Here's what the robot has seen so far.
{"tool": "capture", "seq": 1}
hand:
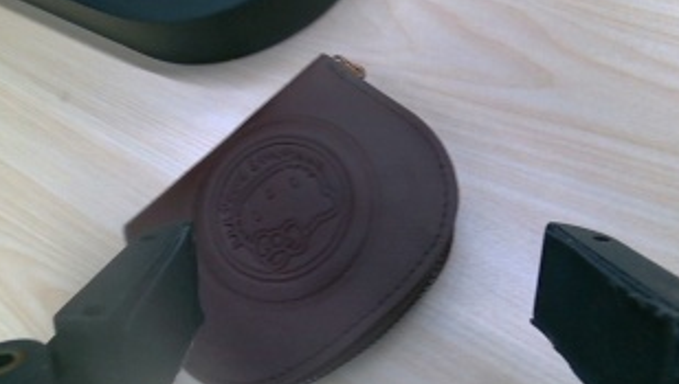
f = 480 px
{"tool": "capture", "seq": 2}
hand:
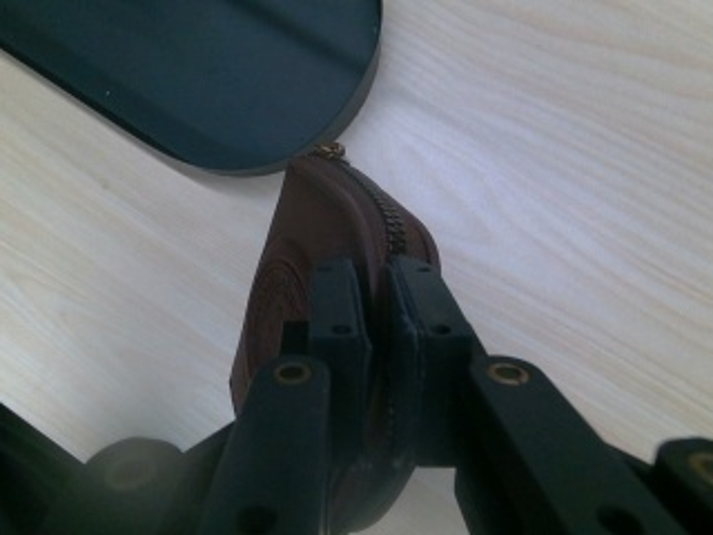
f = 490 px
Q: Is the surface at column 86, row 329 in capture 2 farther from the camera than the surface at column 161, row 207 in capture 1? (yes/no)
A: yes
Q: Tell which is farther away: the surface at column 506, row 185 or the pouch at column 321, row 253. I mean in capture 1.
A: surface at column 506, row 185
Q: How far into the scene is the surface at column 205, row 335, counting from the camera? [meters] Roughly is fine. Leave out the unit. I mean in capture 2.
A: 0.27
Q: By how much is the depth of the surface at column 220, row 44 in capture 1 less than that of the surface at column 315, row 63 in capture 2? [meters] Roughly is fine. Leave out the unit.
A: 0.05
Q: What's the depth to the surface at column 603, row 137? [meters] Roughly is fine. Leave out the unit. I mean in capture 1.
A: 0.17
